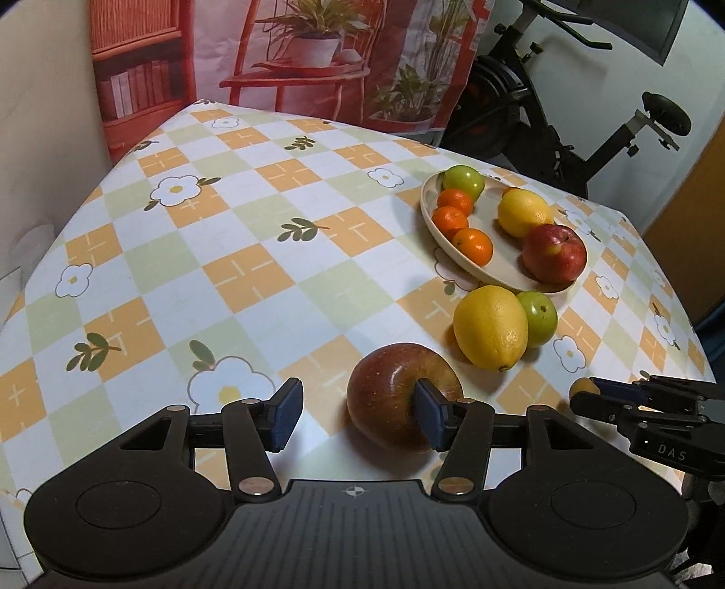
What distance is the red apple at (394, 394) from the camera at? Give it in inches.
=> 6.2 inches.
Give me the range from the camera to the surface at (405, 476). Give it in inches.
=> 7.5 inches.
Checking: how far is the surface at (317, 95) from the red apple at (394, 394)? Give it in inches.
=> 35.9 inches.
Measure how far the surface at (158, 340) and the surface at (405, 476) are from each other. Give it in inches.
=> 7.5 inches.
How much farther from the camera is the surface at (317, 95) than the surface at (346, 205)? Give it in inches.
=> 18.6 inches.
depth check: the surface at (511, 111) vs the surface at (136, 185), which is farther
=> The surface at (511, 111).
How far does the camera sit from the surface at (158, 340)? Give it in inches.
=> 8.3 inches.
